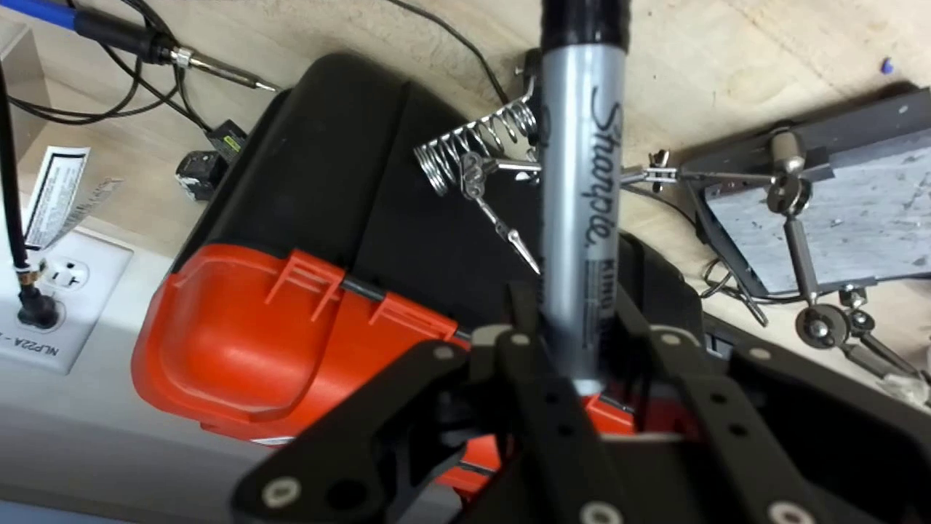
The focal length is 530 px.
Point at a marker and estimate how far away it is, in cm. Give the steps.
Position in the image: (582, 182)
Edge pixels: (541, 195), (618, 198)
Size in pixels = √((618 − 541)² + (198 − 195)²) = 77 px
Physical size ≈ 1.9 cm
Distance from the camera = focal length × physical size ÷ size in pixels = 530 × 1.9 ÷ 77 = 13.1 cm
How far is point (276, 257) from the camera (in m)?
0.25
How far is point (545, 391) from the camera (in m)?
0.10
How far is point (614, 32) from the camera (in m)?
0.12
